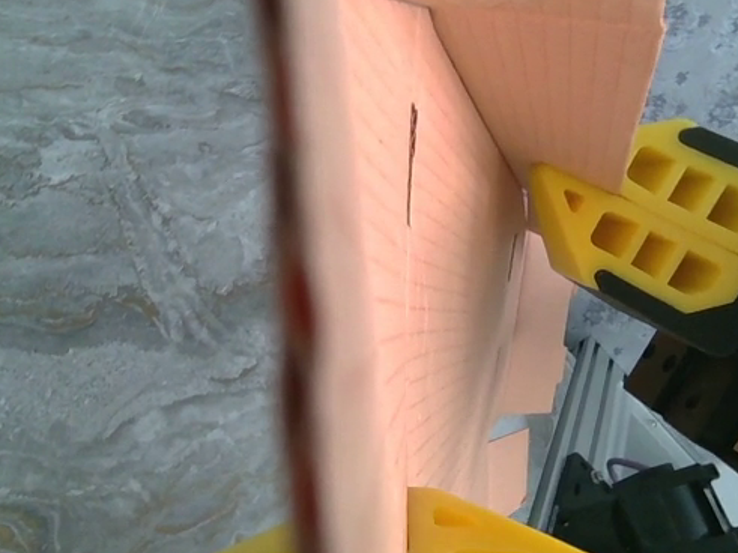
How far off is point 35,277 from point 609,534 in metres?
0.472

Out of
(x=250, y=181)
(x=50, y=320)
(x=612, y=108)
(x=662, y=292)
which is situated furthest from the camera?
(x=250, y=181)

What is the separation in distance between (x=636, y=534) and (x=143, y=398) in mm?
382

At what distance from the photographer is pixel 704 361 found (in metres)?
0.185

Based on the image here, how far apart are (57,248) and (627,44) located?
38.5 centimetres

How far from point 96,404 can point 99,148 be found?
0.207 meters

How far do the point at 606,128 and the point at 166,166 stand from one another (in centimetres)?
42.5

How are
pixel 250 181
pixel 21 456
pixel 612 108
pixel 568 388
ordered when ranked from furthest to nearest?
pixel 568 388 > pixel 250 181 > pixel 21 456 > pixel 612 108

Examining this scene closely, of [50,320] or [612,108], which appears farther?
[50,320]

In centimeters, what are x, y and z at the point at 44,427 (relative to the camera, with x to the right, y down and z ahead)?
(-17.9, 8.3, 32.7)

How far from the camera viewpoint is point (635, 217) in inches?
6.24

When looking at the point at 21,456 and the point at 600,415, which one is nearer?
the point at 21,456

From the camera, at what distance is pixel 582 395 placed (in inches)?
26.95

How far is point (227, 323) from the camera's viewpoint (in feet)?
1.438

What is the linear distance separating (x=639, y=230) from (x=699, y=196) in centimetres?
1.8

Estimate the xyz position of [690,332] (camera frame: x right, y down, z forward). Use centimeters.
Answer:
(8.7, 1.5, 15.4)

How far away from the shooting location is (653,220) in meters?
0.157

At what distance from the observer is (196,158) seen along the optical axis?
20.14 inches

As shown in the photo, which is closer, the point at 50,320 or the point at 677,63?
the point at 50,320

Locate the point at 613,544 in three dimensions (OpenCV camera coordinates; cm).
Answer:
(20.3, 22.3, 47.0)

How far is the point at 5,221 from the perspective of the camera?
14.92 inches

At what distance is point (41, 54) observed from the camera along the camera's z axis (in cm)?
47.1

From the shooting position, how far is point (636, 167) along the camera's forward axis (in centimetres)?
16.4
